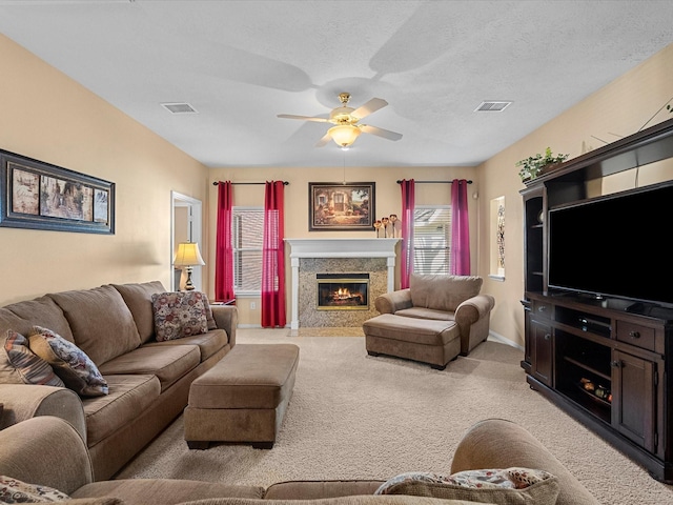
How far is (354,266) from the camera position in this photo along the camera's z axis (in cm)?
583

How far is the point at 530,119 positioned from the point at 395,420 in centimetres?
337

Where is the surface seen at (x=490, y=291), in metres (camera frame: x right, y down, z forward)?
(2.43, 0.62, 5.46)

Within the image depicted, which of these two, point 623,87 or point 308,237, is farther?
point 308,237

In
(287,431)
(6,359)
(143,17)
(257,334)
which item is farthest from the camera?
(257,334)

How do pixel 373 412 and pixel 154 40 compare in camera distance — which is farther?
pixel 373 412

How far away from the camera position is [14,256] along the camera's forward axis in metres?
2.39

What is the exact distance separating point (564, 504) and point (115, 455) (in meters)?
2.18

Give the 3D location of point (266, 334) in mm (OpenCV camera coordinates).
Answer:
(-1104, 1286, 5469)

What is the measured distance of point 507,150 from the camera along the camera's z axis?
4824 mm

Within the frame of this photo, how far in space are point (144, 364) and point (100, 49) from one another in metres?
2.26

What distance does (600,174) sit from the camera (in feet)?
9.63

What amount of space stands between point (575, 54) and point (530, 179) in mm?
1207

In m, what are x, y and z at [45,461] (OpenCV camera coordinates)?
(-0.92, 0.66, 1.10)

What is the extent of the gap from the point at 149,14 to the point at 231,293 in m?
4.35

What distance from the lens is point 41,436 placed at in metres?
1.15

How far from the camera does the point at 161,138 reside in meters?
4.39

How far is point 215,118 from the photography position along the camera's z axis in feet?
12.2

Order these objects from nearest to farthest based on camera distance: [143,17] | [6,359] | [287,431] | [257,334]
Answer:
1. [6,359]
2. [143,17]
3. [287,431]
4. [257,334]

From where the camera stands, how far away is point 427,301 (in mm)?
4953

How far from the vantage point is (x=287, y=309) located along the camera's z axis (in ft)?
19.6

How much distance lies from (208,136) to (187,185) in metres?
1.16
